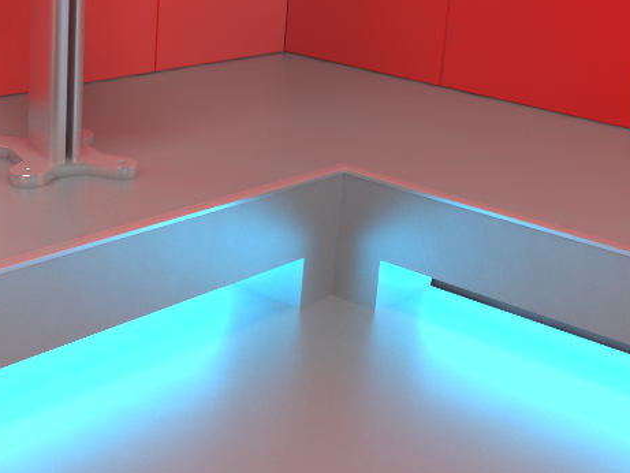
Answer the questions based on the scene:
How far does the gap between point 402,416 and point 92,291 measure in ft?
1.68

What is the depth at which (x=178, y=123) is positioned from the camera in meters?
2.47

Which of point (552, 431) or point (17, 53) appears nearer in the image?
point (552, 431)

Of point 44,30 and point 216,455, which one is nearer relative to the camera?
point 216,455

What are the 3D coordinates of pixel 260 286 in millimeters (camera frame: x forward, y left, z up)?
(2301, 104, -94)

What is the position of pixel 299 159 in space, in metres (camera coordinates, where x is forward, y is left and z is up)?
(2.29, 0.03, 0.15)

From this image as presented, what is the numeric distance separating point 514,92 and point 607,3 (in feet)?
1.02

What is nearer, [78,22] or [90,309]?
[90,309]

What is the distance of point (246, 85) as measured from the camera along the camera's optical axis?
9.38ft

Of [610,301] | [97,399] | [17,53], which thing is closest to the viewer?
[97,399]

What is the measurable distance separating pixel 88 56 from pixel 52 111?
719 mm

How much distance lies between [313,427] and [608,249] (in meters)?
0.55

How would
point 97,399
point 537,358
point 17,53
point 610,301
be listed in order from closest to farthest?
point 97,399, point 610,301, point 537,358, point 17,53

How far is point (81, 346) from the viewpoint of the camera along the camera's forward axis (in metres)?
2.01

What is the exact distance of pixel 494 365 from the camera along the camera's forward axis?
2092 mm

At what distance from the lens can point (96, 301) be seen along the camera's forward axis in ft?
5.93

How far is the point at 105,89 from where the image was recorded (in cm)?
270

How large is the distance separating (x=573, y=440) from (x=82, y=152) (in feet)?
3.14

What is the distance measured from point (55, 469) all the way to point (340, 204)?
0.83 metres

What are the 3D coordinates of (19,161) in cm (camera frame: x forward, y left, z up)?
(207, 51, 13)

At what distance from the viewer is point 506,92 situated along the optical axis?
291cm

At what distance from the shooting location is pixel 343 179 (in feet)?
7.38

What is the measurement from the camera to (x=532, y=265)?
2.05 m
